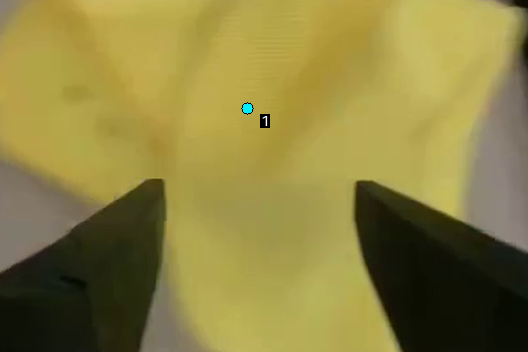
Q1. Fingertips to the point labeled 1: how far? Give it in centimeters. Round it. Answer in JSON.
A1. {"answer_cm": 7}

